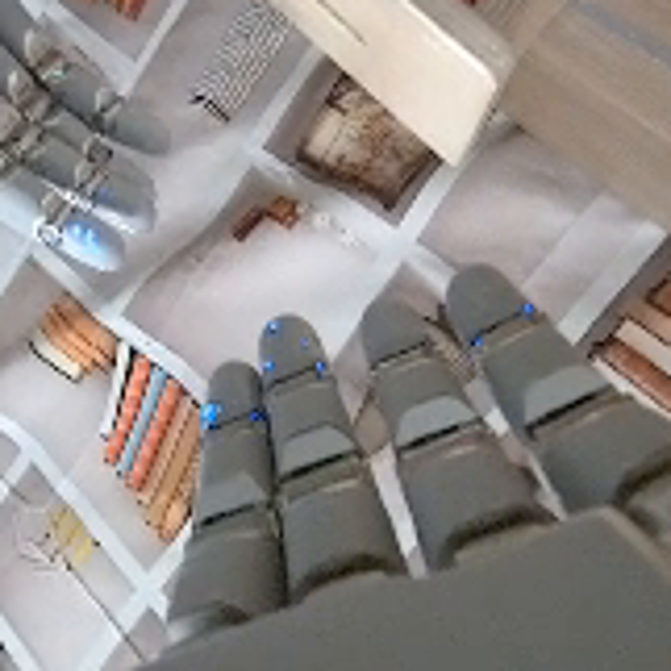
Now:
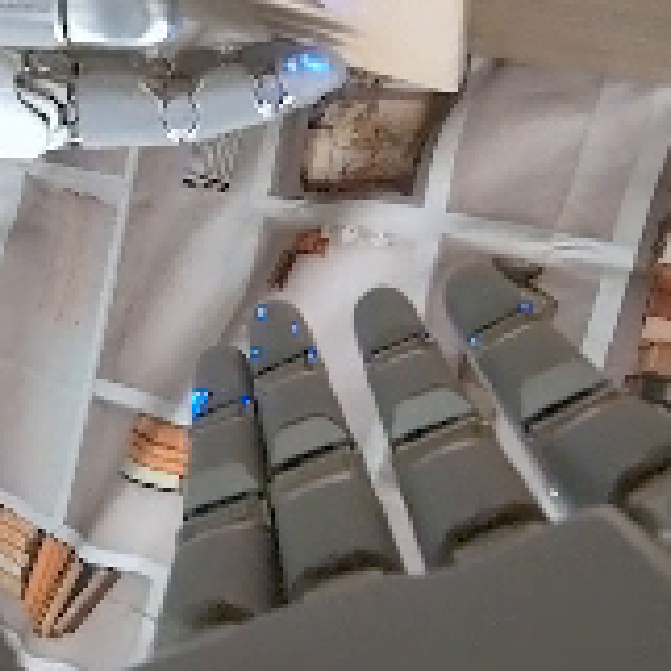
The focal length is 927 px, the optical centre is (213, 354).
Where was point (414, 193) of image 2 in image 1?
[394, 211]
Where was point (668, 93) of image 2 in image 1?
[651, 230]
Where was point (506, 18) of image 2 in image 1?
[538, 94]
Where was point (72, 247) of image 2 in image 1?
hidden
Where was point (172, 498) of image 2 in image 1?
[69, 385]
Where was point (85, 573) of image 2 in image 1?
out of view
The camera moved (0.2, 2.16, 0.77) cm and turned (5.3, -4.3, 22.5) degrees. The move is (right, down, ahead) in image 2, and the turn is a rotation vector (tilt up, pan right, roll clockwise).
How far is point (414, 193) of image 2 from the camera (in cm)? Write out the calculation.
Match in image 1: (394, 211)
Lens distortion: small, but non-square pixels can throw off triangulation
Depth by eye ≈ 78.5 cm
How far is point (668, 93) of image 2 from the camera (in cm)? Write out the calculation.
Match in image 1: (651, 230)
Lens distortion: small, but non-square pixels can throw off triangulation
Depth by eye ≈ 67.1 cm
